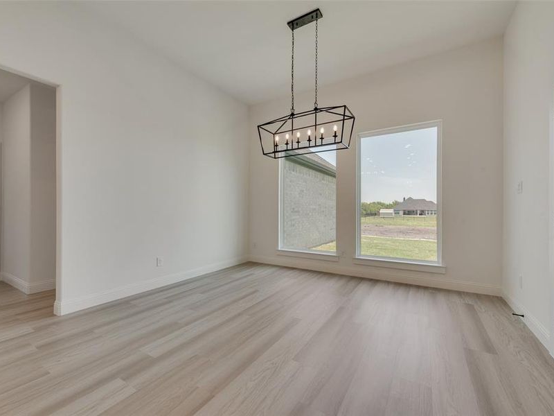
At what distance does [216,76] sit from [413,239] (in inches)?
164

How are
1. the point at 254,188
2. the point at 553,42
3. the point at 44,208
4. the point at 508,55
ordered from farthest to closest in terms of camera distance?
the point at 254,188
the point at 44,208
the point at 508,55
the point at 553,42

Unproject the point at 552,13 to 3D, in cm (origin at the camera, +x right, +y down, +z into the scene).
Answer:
(219, -154, 198)

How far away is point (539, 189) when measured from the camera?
7.22ft

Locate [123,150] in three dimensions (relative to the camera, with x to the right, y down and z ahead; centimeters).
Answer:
(-197, -74, 317)

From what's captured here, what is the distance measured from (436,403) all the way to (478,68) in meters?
3.94

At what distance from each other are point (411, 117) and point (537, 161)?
5.96 ft

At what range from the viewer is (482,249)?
10.9 ft

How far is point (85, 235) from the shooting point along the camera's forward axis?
281cm

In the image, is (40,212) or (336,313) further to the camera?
(40,212)

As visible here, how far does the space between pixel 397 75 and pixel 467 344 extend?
3.65 metres

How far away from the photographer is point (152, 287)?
3.46 meters

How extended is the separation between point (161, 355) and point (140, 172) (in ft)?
7.80

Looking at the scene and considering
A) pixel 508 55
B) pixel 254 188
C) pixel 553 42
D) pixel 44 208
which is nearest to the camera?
pixel 553 42

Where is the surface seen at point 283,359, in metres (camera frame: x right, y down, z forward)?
(0.05, 1.13, 1.85)

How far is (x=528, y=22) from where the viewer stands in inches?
95.1

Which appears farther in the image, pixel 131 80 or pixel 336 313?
pixel 131 80

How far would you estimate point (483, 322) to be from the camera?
246 centimetres

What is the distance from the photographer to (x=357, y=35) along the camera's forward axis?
3.16 m

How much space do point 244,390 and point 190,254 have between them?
280cm

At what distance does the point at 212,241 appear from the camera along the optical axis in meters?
4.48

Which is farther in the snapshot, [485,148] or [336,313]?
[485,148]

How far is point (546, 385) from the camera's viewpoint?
1.58 meters
